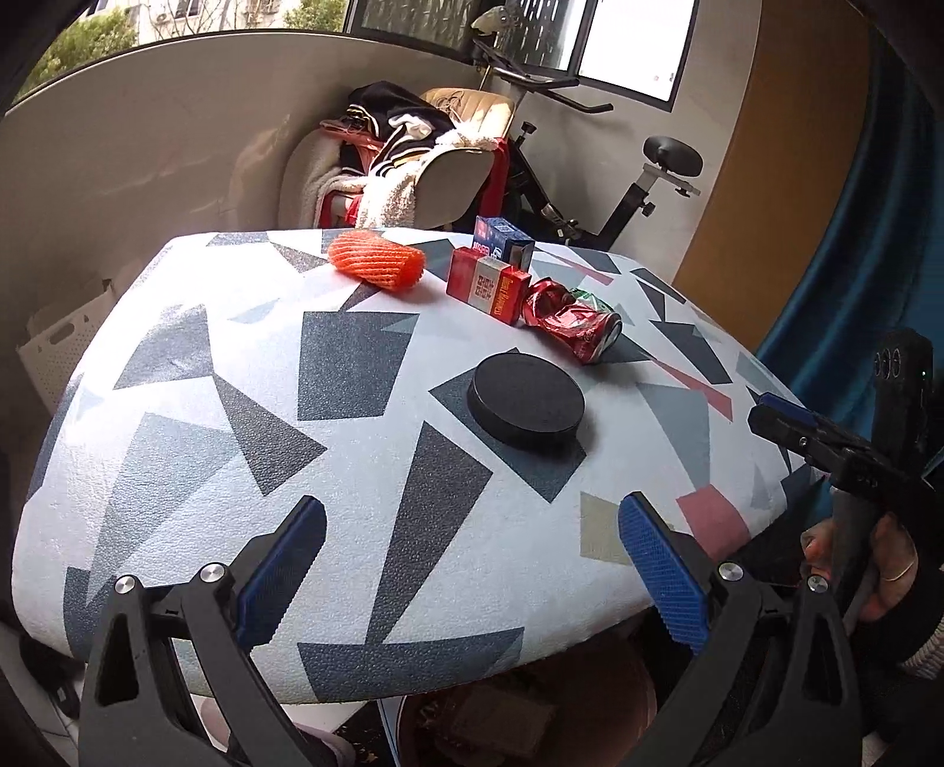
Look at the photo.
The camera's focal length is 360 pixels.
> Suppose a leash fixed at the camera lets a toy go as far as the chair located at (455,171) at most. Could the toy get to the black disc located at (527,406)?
yes
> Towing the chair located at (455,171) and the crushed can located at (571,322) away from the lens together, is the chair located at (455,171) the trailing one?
no
